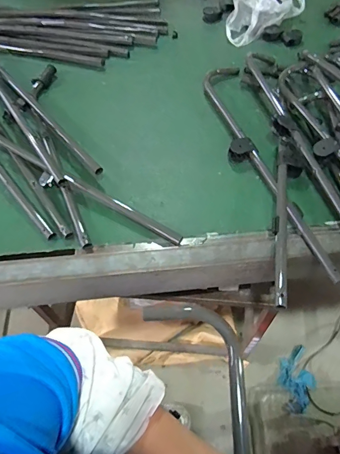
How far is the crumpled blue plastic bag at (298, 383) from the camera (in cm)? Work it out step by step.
Opposite edges: (283, 357), (302, 413)
True size ≈ 21.3 cm
Size in pixels = √((302 - 283)² + (413 - 357)²) = 59 px
Focal length ≈ 370 px
Distance = focal length · true size / size in pixels = 370 · 21.3 / 59 = 133.6 cm
